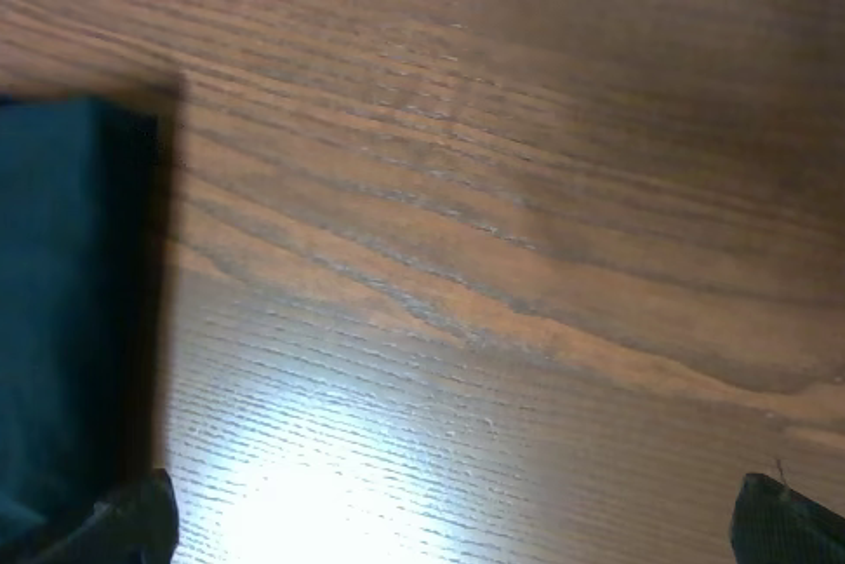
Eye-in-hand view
### Work out how much the end effector should move sideways and vertically to point at the black fabric near x=26, y=173. Use cm. Number only. Positive means right and up.
(-18.6, 2.5)

### How far ahead of your fingertips is the black fabric near x=26, y=173, counting only the way the gripper faces (cm)? Number only.
17.2

